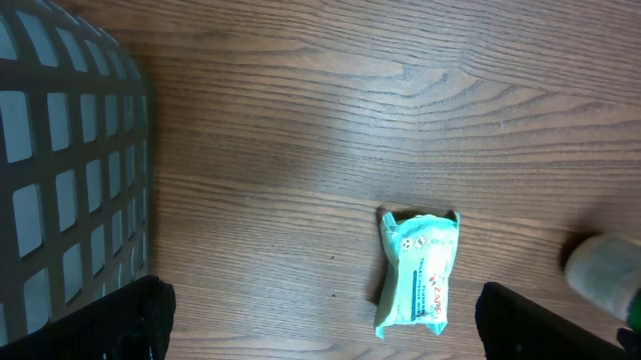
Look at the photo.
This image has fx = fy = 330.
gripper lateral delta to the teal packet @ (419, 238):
right 86 mm
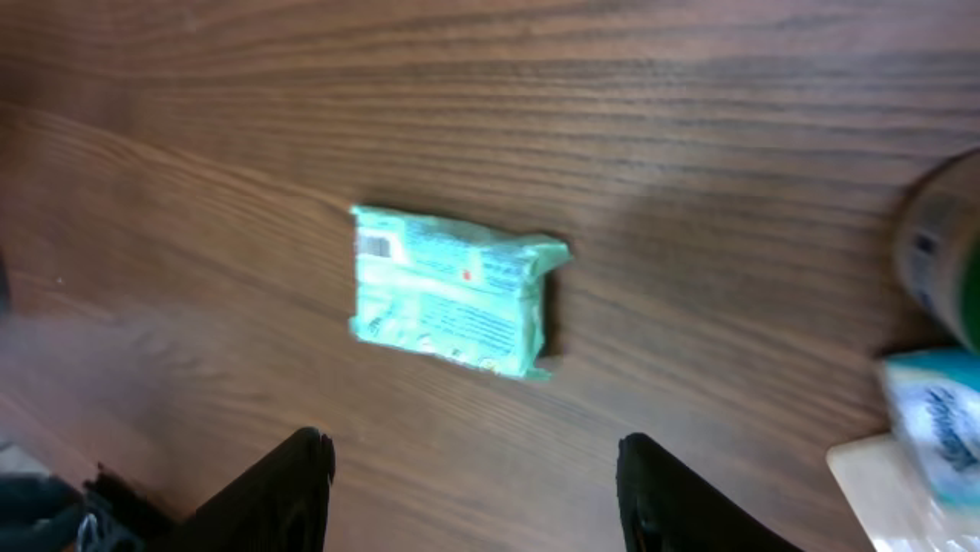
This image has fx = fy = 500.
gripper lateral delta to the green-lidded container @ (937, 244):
right 140 mm
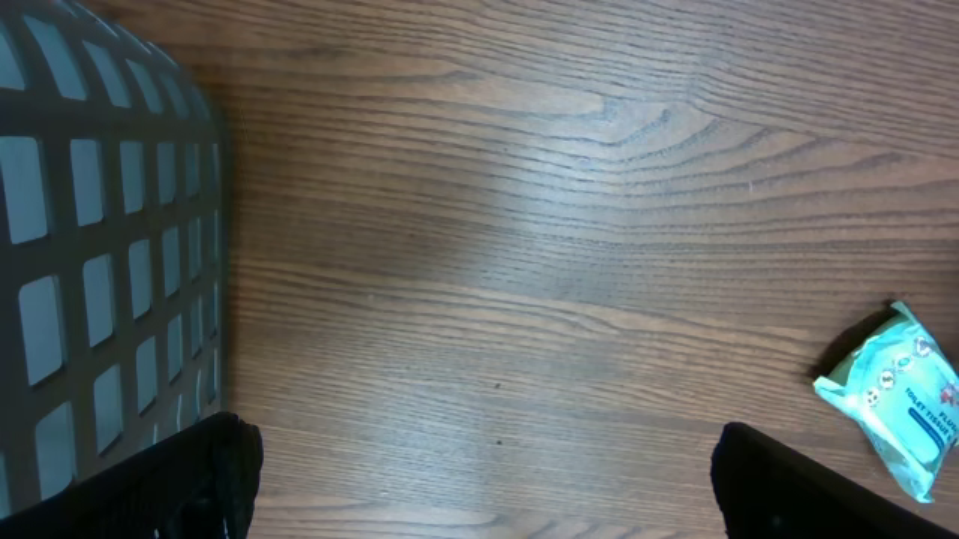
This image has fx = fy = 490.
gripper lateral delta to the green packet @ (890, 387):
right 257 mm
